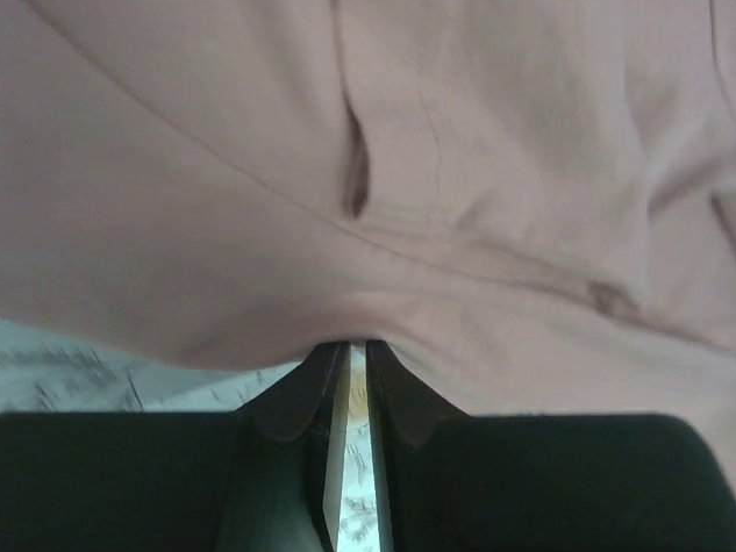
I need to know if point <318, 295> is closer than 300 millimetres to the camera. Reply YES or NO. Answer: YES
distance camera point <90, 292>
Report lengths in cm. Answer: 11.8 centimetres
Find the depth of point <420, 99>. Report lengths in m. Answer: 0.127 metres
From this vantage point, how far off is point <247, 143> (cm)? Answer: 11.9 centimetres
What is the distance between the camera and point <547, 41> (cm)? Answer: 13.3 centimetres
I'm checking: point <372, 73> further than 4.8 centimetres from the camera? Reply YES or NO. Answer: YES
